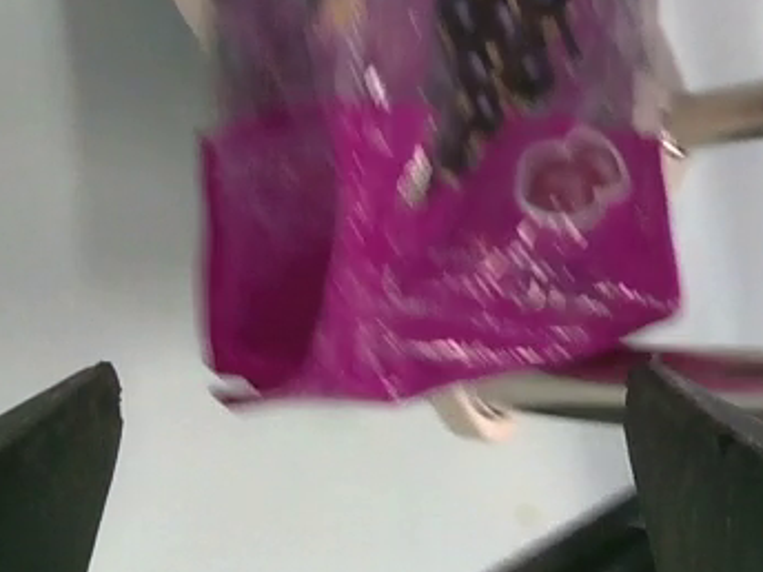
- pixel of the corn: Not found.
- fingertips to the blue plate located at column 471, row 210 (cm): Not in view.
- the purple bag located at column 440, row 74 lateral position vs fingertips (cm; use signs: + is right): 1.7
